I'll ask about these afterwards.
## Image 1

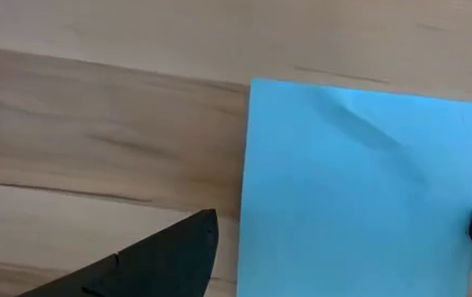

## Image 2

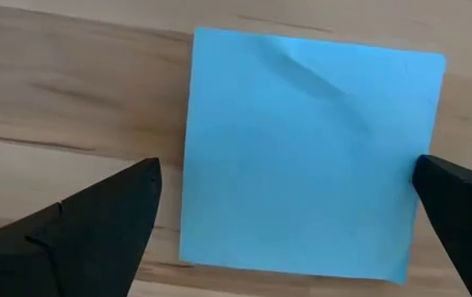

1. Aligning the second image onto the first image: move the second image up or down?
down
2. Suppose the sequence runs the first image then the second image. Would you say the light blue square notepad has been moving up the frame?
yes
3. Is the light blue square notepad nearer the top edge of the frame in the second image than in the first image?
yes
